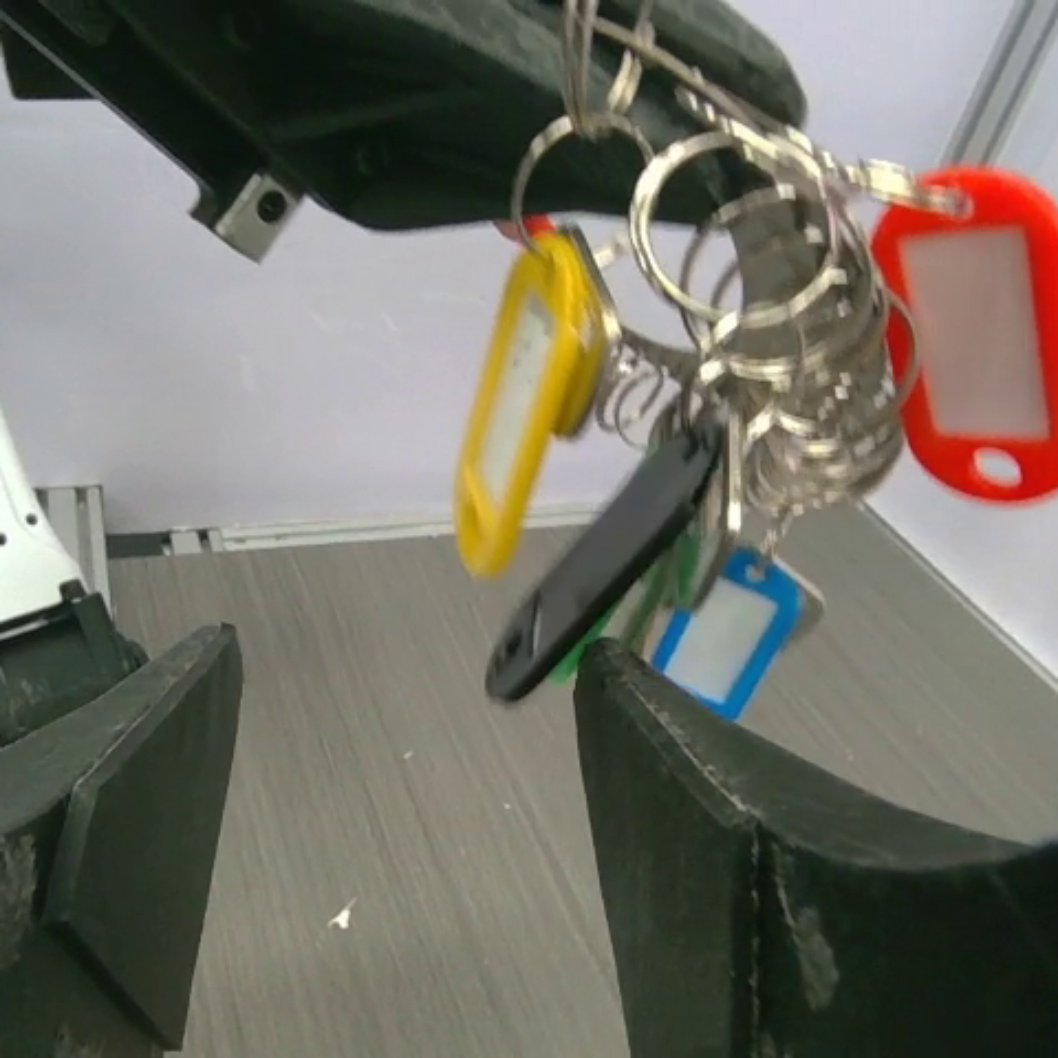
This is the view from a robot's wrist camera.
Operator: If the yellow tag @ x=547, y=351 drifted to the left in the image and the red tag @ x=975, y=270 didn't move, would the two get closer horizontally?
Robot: No
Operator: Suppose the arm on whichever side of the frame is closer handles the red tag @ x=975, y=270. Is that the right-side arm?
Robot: Yes
